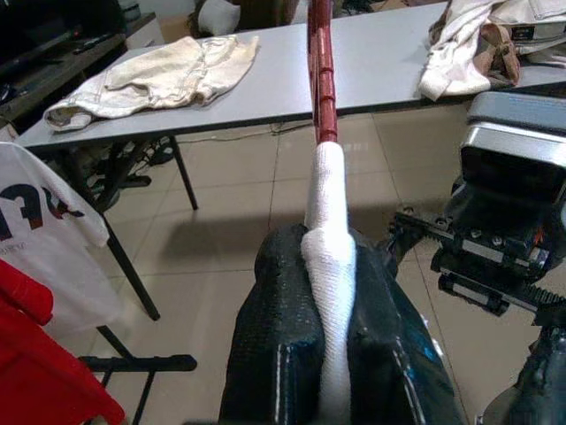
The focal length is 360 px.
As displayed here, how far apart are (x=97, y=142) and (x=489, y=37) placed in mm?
784

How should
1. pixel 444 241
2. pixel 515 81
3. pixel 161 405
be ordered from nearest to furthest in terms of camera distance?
1. pixel 444 241
2. pixel 515 81
3. pixel 161 405

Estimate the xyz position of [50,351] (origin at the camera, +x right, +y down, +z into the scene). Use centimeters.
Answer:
(-42.8, 24.6, 64.7)

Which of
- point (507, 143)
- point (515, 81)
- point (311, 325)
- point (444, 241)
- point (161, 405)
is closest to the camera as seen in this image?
point (311, 325)

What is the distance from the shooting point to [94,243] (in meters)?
0.758

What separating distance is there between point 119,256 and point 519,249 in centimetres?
101.8

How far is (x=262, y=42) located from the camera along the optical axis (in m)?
1.024

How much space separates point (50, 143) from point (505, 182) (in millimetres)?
819

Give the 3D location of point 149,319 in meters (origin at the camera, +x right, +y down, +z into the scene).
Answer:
(-0.468, 0.354, 1.218)

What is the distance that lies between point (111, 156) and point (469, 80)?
33.47 inches

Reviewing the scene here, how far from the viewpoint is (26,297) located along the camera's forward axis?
57.5 centimetres

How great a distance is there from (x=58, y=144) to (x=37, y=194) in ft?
0.405

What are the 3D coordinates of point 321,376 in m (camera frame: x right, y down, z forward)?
(0.006, 0.027, 0.060)

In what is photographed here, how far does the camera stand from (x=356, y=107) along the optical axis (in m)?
0.678

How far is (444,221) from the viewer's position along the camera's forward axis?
18.0 cm

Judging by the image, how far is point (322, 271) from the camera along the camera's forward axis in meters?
0.065

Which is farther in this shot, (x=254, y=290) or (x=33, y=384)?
(x=33, y=384)

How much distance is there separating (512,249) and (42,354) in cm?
75.4

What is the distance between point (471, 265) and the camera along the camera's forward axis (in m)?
0.175

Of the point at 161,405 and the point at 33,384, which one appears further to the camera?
the point at 161,405

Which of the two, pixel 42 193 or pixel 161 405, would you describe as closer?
pixel 42 193

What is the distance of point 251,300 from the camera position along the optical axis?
2.65 inches

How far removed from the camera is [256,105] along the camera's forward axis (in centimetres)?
70.9
